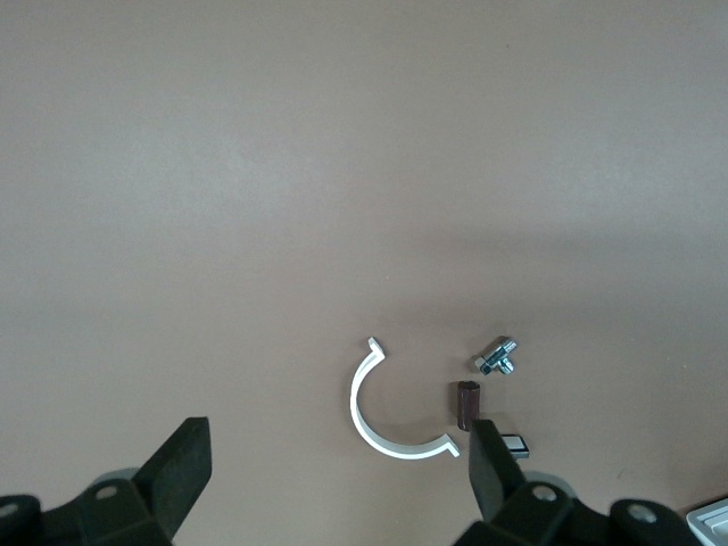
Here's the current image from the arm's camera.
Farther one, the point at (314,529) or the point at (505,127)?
the point at (314,529)
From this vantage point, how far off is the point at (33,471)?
about 62.1 centimeters
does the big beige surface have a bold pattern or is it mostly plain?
mostly plain, slight sheen
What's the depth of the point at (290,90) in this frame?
about 54.4 centimeters
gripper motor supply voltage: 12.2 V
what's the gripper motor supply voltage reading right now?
12.2 V
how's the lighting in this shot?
it's soft and a bit dim, with faint glare on the surface.
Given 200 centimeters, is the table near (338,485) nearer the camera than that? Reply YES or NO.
YES
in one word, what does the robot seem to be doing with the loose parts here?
grasping
